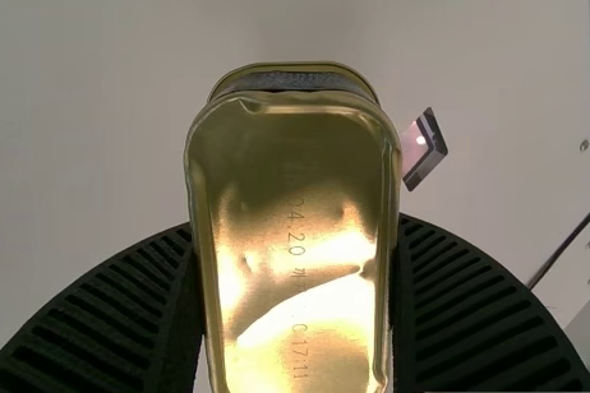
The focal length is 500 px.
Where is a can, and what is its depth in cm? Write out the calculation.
Pixel: (293, 148)
Opposite edges: (194, 244), (395, 244)
Size in pixels = 395 − 194 = 201 px
True size ≈ 4.6 cm
Depth = focal length × true size ÷ size in pixels = 500 × 4.6 ÷ 201 = 11.4 cm
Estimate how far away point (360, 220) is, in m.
0.114
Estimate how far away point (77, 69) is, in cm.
23.5
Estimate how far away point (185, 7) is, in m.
0.251
